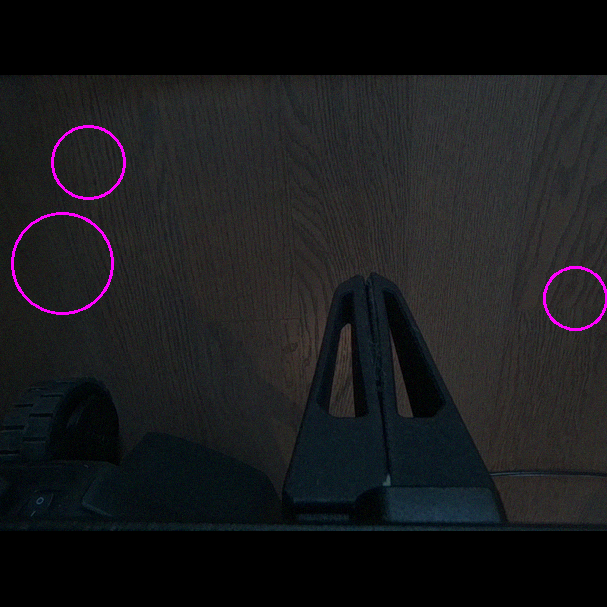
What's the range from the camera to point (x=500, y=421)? About 51.7cm
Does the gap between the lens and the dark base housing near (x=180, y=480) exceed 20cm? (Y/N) Y
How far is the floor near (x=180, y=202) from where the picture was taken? About 44.3cm
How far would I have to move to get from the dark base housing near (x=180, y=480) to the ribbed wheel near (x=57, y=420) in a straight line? About 14.5cm
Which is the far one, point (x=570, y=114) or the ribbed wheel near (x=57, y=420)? The ribbed wheel near (x=57, y=420)
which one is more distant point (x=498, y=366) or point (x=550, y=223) Point (x=498, y=366)
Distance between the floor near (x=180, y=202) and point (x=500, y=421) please About 47.6cm
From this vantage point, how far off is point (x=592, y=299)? About 44.5cm
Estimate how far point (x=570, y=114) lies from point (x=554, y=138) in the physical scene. About 2.5cm
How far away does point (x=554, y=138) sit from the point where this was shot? About 38.5cm
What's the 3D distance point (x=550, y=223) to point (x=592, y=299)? About 11.1cm
